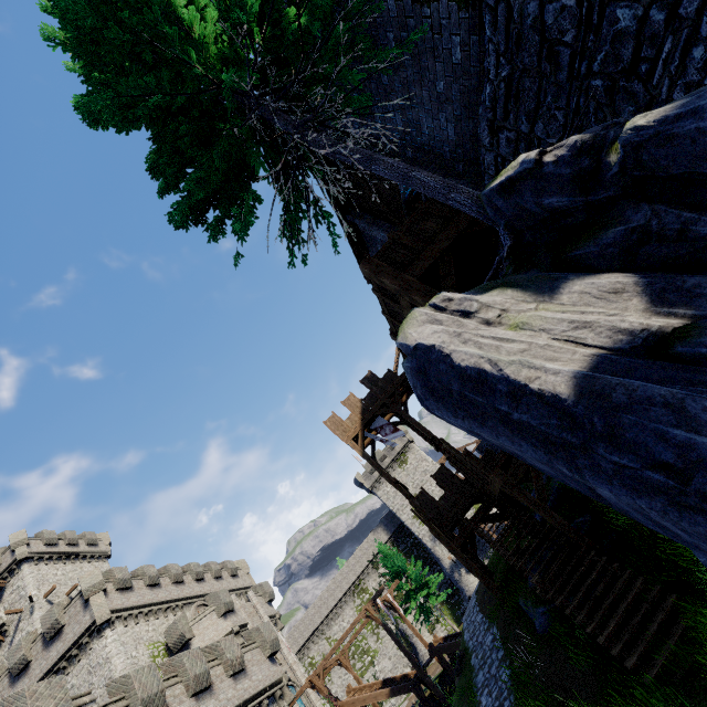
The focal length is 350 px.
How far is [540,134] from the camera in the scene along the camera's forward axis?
5668 millimetres

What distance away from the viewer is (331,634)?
5081 centimetres

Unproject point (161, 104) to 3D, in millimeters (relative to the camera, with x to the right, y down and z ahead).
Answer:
(-3406, -4426, 6281)

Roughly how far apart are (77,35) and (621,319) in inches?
315

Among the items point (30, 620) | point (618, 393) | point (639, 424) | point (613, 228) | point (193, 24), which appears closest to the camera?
point (639, 424)

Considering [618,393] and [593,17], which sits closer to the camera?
[618,393]

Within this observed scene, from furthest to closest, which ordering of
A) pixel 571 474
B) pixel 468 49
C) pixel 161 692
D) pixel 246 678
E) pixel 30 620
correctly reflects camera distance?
pixel 30 620 → pixel 246 678 → pixel 161 692 → pixel 468 49 → pixel 571 474

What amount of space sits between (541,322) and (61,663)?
38.1 m

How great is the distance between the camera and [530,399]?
8.00 ft

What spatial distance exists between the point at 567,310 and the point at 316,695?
39.3 meters

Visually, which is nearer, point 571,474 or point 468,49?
point 571,474

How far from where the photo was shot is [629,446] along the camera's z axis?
6.33 ft

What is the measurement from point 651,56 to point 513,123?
2.15 metres

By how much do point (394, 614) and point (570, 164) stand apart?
59811mm

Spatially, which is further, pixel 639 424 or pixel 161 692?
pixel 161 692

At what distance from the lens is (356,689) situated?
2847 cm

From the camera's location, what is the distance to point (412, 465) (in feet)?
181

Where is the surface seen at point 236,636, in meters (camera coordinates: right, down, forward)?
(-9.39, 22.82, 28.47)

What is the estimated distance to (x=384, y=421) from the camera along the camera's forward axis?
24.8m

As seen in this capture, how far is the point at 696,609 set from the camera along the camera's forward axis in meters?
6.76

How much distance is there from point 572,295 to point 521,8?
4454 mm

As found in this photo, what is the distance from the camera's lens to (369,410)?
80.7 feet

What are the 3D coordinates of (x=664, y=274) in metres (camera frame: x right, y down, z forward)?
(2.26, -0.58, 2.57)
